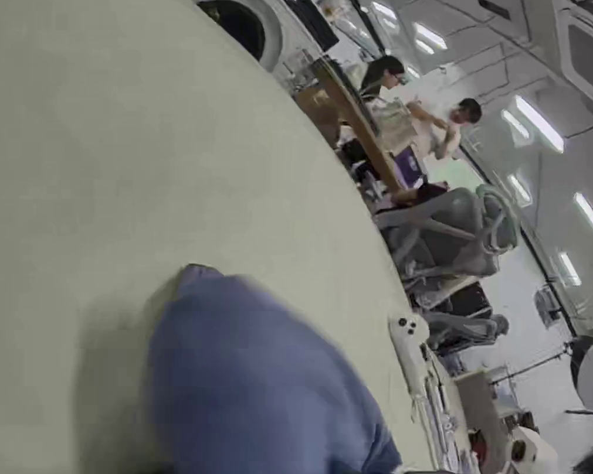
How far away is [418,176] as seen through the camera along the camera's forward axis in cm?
214.9

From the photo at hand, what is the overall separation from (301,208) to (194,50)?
25.3 cm

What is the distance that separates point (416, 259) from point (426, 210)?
0.25 metres

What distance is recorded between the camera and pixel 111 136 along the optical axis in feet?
0.49

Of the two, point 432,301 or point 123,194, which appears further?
point 432,301

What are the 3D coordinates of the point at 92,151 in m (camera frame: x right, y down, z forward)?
(-0.090, -0.044, 0.133)

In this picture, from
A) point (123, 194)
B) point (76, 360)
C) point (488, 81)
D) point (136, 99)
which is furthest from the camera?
point (488, 81)

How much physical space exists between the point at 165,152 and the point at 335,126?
2.10 meters

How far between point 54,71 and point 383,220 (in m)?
1.51

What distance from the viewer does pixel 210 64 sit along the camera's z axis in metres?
0.41

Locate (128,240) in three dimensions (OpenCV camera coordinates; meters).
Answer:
(-0.068, -0.001, 0.126)

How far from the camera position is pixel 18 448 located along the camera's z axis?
0.160ft

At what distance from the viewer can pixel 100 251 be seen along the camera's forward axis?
110 millimetres

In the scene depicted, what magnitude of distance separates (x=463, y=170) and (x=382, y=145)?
4.44m

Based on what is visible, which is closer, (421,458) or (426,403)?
(421,458)

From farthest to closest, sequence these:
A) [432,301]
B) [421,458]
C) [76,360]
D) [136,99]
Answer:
[432,301], [421,458], [136,99], [76,360]

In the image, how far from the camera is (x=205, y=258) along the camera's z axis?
17.0 centimetres

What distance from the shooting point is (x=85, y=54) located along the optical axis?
0.551ft

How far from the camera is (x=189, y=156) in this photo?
0.709 feet

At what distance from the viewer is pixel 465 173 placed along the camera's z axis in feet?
17.32

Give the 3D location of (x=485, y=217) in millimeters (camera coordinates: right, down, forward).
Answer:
(847, -123, 1380)

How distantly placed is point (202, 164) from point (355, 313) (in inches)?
9.91

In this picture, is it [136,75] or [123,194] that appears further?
[136,75]
